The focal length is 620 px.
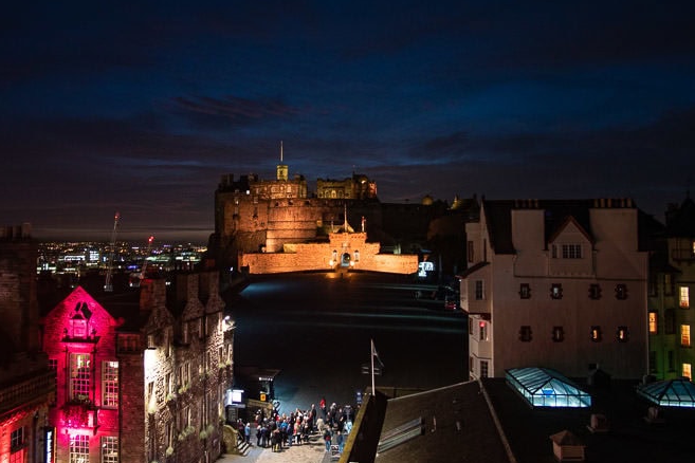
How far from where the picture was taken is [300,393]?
42744 millimetres

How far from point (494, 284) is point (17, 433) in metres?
25.2

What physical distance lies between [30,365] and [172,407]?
361 inches

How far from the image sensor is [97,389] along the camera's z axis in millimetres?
26271

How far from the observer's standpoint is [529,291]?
118 feet

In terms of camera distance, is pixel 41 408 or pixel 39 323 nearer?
pixel 41 408

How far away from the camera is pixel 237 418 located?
38.6 meters

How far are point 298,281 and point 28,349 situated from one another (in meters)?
57.7

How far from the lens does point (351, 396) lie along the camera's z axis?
41507 millimetres

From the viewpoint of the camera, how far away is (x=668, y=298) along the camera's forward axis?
130ft

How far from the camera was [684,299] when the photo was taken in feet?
132

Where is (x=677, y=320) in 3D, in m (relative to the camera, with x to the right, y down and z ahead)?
(20.33, 5.54, 40.10)

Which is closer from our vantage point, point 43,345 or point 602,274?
point 43,345

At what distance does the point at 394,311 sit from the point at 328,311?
6.40m

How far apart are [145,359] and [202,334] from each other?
7338mm

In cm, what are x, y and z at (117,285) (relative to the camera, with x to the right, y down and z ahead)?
(-1247, 298, 3275)

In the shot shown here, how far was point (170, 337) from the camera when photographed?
2863cm

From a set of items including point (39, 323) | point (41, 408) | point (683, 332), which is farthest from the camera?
point (683, 332)

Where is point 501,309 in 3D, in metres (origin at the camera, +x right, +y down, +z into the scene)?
(8.64, 4.40, 35.75)

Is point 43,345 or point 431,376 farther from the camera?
point 431,376

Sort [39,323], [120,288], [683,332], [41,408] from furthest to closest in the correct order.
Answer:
1. [683,332]
2. [120,288]
3. [39,323]
4. [41,408]

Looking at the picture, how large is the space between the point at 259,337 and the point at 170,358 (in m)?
23.5

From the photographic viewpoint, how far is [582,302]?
35841 mm
